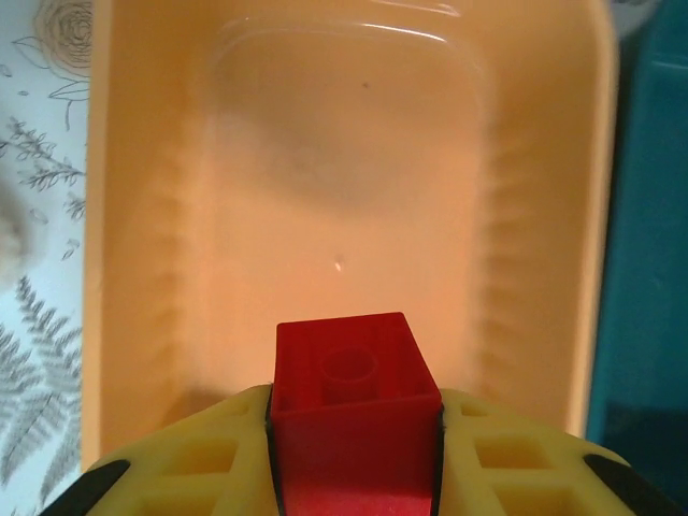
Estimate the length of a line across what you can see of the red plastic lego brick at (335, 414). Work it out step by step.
Actual size ≈ 2.9 cm
Endpoints: (270, 414), (439, 414)
Size in the image = 439 − 270 = 169 px
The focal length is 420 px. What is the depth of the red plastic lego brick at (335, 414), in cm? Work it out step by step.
Depth = focal length × actual size / size in the image = 420 × 2.9 / 169 = 7.2 cm
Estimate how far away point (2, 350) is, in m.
0.180
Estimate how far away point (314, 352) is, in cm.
8.9
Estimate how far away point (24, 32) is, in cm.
17.4
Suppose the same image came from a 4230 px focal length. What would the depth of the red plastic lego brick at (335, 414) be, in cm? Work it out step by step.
Depth = focal length × actual size / size in the image = 4230 × 2.9 / 169 = 72.6 cm
